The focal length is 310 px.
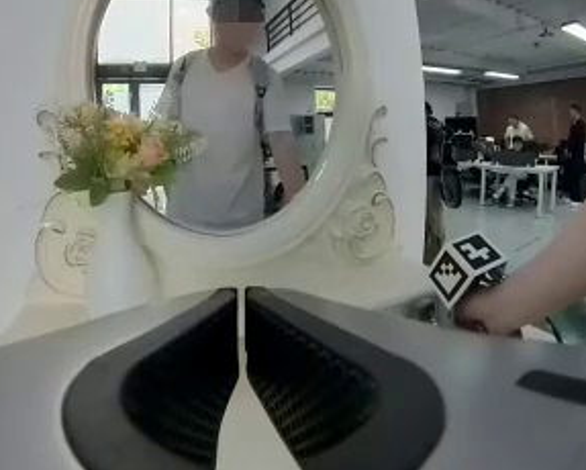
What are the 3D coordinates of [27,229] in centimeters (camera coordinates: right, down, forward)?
(-40.5, 1.7, 38.1)

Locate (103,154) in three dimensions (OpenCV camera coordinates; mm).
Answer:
(-217, -84, 303)

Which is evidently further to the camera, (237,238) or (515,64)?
(515,64)

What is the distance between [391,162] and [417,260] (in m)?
0.272

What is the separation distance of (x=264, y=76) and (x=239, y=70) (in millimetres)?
48

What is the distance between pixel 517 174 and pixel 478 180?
0.714 meters

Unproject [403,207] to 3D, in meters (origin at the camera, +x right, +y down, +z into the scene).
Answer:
(0.247, -0.054, 0.692)

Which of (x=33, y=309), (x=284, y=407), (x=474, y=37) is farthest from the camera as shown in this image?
(x=474, y=37)

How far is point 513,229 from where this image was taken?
14.459ft

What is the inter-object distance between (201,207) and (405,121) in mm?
465

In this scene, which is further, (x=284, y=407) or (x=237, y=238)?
(x=237, y=238)

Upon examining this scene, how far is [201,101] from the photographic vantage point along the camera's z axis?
1.571ft

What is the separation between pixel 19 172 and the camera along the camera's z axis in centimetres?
35.1

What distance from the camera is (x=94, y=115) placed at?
28.1 centimetres

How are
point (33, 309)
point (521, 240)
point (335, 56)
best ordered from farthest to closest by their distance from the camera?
point (521, 240) → point (335, 56) → point (33, 309)

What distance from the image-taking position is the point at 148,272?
1.396 ft

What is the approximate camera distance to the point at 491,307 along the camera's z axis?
381mm

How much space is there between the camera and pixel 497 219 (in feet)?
15.917

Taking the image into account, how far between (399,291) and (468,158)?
5.908 m

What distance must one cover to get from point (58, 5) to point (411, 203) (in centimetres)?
79.2

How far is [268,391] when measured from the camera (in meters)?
0.113

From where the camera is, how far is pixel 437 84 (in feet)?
15.488

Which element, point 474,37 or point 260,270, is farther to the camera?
point 474,37
